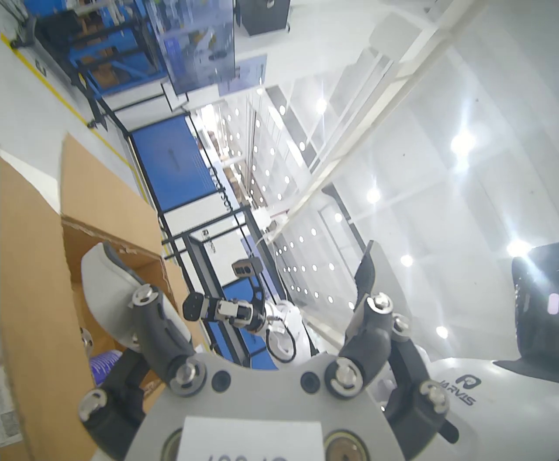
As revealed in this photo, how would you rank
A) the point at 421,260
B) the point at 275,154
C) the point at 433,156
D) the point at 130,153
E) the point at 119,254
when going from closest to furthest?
the point at 119,254 < the point at 130,153 < the point at 433,156 < the point at 421,260 < the point at 275,154

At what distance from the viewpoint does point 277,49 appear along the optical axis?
9.599 ft

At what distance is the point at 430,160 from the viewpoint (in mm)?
3761

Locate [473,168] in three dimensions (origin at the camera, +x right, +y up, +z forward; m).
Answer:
(3.489, 1.117, 3.309)

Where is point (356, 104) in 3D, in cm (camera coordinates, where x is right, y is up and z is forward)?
(178.7, 260.1, 406.6)

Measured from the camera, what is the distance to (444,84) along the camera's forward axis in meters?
3.388

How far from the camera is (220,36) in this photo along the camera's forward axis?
210.8 cm

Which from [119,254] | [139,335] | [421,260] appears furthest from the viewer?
[421,260]

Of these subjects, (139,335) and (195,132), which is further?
(195,132)

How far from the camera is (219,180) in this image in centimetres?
327.9

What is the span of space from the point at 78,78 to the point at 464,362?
334.3 centimetres

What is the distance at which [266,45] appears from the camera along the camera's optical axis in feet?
9.193

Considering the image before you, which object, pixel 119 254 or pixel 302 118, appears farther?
pixel 302 118

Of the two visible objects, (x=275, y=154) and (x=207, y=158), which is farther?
(x=275, y=154)

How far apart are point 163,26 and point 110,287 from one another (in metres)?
2.764

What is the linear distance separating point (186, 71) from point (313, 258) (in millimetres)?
5621

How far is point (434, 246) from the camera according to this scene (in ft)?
13.341

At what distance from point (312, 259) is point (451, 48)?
18.392 ft

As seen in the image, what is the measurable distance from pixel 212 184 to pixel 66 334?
329.0 centimetres

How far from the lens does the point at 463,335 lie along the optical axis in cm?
382.1

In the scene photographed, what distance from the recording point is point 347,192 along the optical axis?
17.293ft

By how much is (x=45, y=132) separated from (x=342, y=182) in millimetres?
5319

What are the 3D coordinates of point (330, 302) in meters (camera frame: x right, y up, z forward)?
(1.992, -2.123, 6.502)
